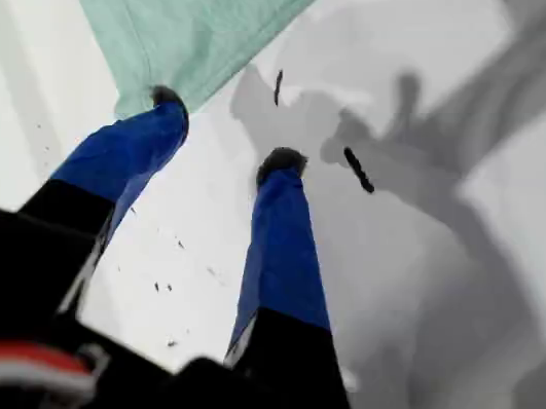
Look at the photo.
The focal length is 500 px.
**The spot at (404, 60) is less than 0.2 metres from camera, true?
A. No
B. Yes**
B. Yes

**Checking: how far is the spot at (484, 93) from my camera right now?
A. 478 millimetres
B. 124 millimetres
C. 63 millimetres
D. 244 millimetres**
B. 124 millimetres

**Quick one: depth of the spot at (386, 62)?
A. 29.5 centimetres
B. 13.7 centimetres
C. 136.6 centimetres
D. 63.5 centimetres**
B. 13.7 centimetres

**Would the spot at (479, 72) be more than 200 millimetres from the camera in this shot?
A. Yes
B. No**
B. No

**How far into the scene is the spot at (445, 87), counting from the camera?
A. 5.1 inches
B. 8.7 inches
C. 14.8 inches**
A. 5.1 inches

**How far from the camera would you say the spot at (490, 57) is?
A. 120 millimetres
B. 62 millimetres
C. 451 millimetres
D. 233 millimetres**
A. 120 millimetres

